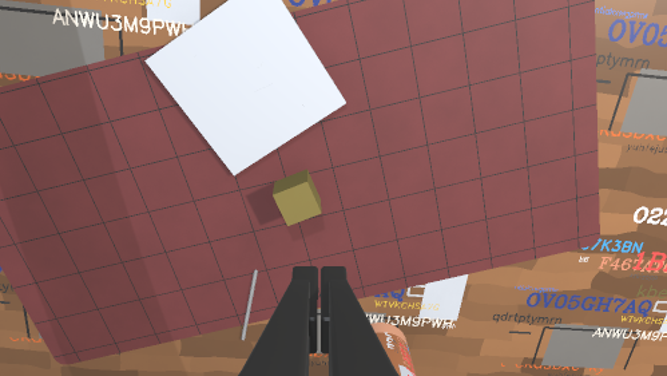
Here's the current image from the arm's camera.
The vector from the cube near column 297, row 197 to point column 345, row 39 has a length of 126 millimeters.
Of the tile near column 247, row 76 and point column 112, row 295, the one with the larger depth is point column 112, row 295.
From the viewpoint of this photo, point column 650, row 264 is 469 millimeters away.
